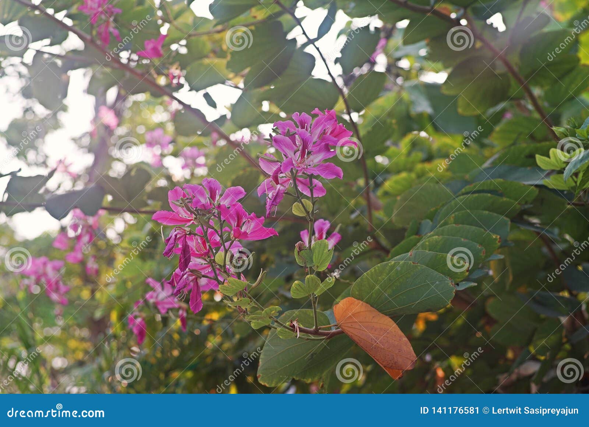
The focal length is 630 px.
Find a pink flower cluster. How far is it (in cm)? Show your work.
Pixel: (206, 236)
Edges: (191, 309), (220, 185)
Apparent span = sqrt((220 - 191)^2 + (309 - 185)^2) = 127 px
True span: about 15.5 cm
Distance from the camera = focal length * true span / apparent span = 630 * 15.5 / 127 = 76.9 cm
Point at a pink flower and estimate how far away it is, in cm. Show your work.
Pixel: (303, 156)
Edges: (266, 213), (334, 112)
Apparent span = sqrt((334 - 266)^2 + (213 - 112)^2) = 122 px
True span: about 14.7 cm
Distance from the camera = focal length * true span / apparent span = 630 * 14.7 / 122 = 75.9 cm
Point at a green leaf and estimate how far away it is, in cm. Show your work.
Pixel: (403, 288)
Edges: (353, 286), (453, 291)
Apparent span = sqrt((453 - 353)^2 + (291 - 286)^2) = 100 px
True span: about 12.3 cm
Distance from the camera = focal length * true span / apparent span = 630 * 12.3 / 100 = 77.5 cm
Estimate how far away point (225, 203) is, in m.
0.766
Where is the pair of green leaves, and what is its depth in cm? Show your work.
Pixel: (311, 287)
Edges: (290, 291), (334, 281)
Apparent span = sqrt((334 - 290)^2 + (291 - 281)^2) = 45 px
True span: about 5.2 cm
Distance from the camera = focal length * true span / apparent span = 630 * 5.2 / 45 = 72.8 cm
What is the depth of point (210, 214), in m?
0.743
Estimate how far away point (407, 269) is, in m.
0.762
